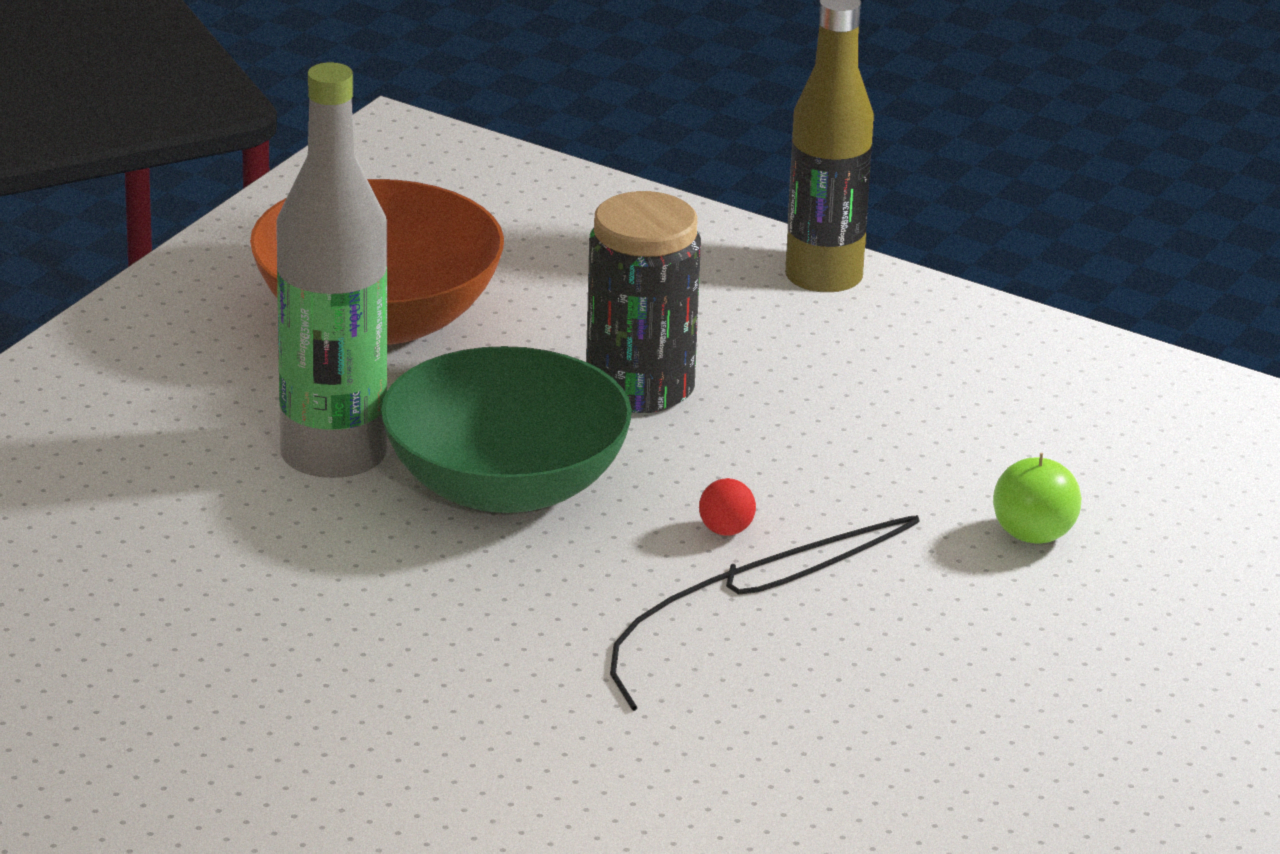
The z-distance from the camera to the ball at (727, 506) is 3.01 meters.
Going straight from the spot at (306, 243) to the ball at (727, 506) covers 0.34 meters.
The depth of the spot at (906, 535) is 3.05 meters.
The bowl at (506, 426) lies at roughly 3.13 meters from the camera.
